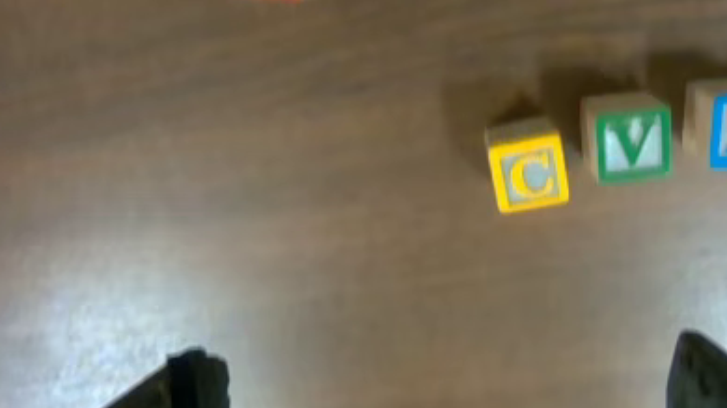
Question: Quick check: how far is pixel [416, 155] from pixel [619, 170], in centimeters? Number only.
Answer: 9.0

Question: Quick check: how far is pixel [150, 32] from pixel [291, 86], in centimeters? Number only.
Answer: 6.6

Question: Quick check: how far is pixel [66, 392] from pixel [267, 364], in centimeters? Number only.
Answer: 11.9

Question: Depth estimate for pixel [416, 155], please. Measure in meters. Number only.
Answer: 0.278

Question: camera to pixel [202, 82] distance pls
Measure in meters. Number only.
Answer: 0.279

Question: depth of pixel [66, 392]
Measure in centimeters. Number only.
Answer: 36.2

